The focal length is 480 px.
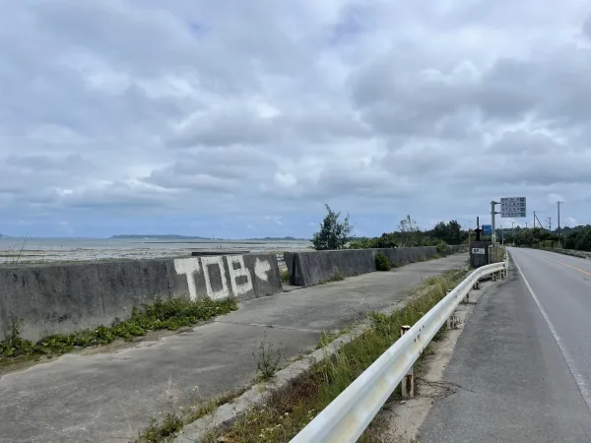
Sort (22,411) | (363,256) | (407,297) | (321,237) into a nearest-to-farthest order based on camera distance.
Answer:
(22,411), (407,297), (363,256), (321,237)

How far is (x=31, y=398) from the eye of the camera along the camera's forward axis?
15.9 ft

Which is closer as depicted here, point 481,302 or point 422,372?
point 422,372

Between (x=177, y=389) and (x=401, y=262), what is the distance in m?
23.8

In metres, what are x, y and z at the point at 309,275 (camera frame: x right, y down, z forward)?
(0.46, 1.74, 15.56)

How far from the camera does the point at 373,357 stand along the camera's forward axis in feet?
19.8

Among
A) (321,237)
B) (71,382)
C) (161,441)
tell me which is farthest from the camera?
(321,237)

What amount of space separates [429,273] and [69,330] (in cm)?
1774

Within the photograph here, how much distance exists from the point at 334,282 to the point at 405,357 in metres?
12.0

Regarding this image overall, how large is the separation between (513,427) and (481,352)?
9.83ft

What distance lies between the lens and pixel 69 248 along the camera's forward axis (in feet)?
172

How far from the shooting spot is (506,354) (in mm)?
7277

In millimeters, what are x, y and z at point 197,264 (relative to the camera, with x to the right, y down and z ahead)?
(-2119, 926, 10359)

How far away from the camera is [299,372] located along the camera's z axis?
5562 millimetres

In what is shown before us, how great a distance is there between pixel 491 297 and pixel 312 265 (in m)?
5.62

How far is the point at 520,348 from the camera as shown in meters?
7.72

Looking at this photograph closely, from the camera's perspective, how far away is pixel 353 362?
6012 mm

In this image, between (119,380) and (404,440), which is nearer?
(404,440)

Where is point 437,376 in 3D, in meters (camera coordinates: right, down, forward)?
(1.82, 1.99, 6.14)

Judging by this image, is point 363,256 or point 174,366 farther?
point 363,256

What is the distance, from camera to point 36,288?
22.7 feet

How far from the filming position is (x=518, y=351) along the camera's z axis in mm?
7453

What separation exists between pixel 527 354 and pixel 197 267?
6.49 m
